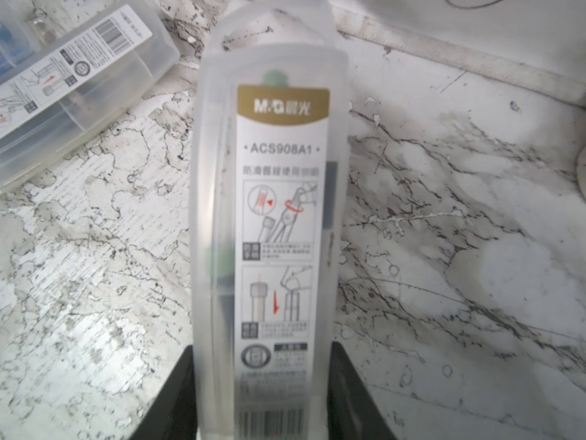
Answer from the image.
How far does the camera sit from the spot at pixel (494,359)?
6.1 in

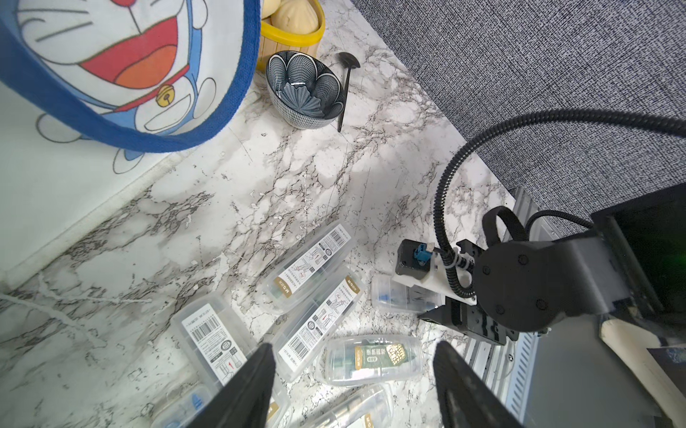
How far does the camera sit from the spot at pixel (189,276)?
9.1 in

